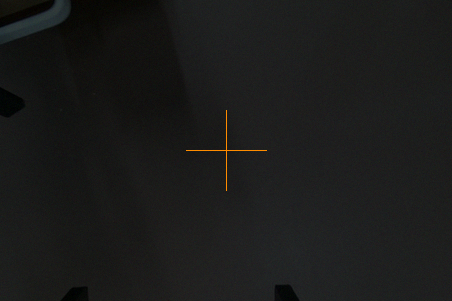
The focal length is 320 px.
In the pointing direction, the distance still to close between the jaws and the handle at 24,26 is 149 mm.
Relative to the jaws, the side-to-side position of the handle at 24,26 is 152 mm left.
